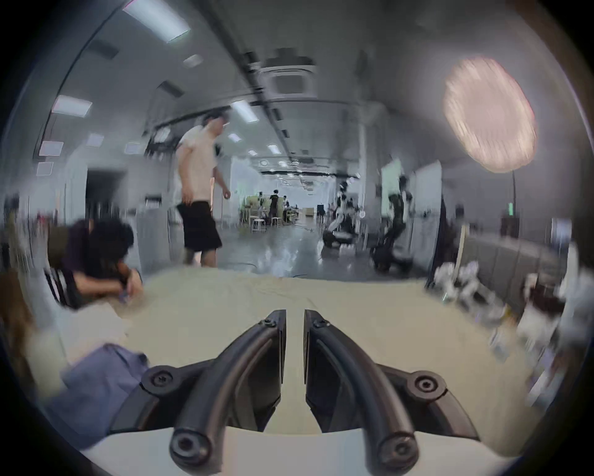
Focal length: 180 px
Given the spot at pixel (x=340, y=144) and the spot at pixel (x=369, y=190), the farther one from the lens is the spot at pixel (x=340, y=144).
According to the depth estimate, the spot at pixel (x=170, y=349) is 0.34 meters from the camera.
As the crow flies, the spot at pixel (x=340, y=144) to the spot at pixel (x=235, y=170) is 4.39 meters.
